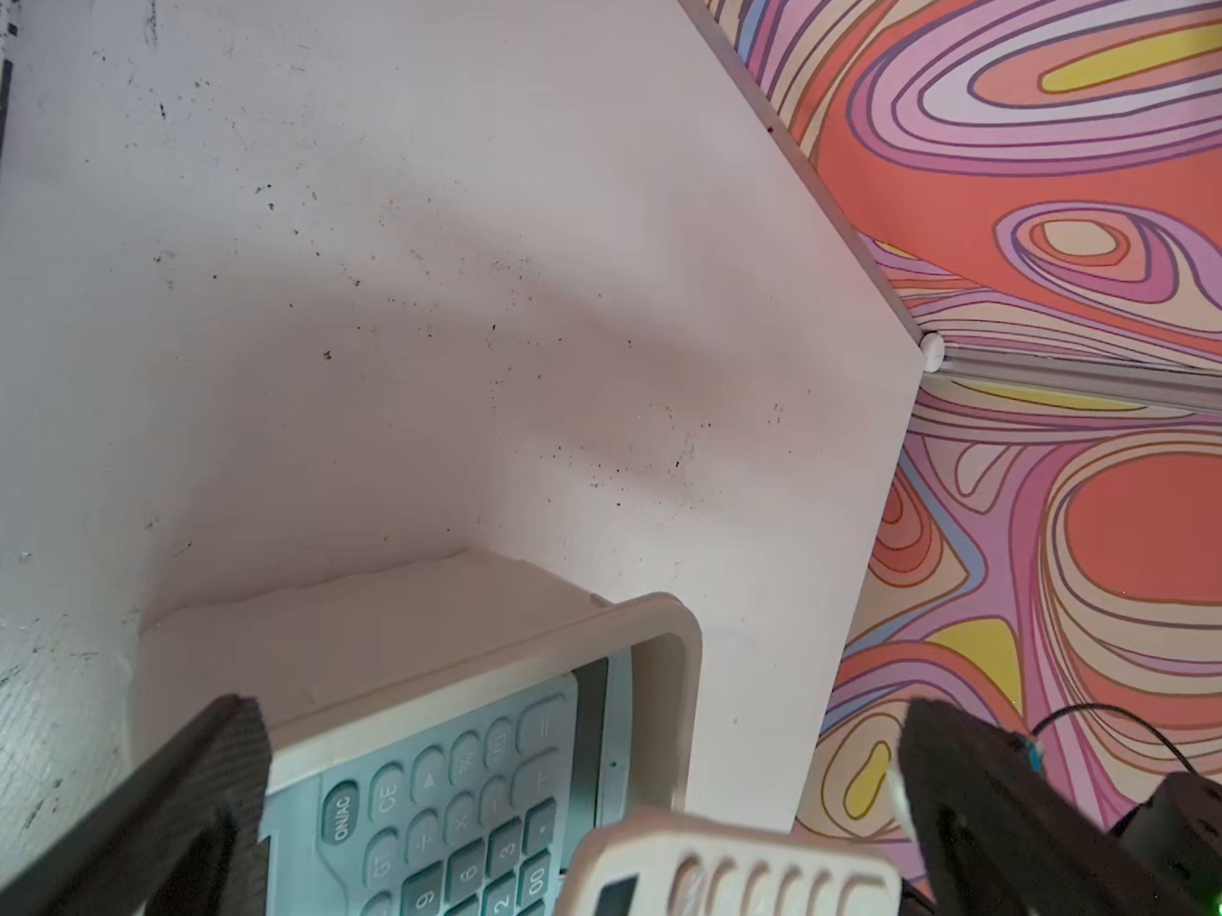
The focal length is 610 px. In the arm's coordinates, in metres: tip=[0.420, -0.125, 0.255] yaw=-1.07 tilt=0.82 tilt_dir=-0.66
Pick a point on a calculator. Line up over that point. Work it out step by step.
Calculator: at (416, 844)
Going straight down, the gripper lands at: (233, 446)
Error right in the image ≈ 0.015 m
Error up in the image ≈ -0.106 m
Image right, in the arm's axes = (cos(yaw), sin(yaw)) = (cos(-1.07), sin(-1.07)) = (0.480, -0.877)
Image up, in the arm's axes = (-sin(yaw), cos(yaw)) = (0.877, 0.480)
Move = error right · image right + error up · image up = 0.015 · (0.480, -0.877) + (-0.106) · (0.877, 0.480) = (-0.086, -0.064) m
Target = tip + move = (0.420, -0.125) + (-0.086, -0.064) = (0.334, -0.189) m
Length of the move = √((-0.086)² + (-0.064)²) = 0.107 m
Lined up before the move (within 0.02 m)? 0.107 ≥ 0.02, so no
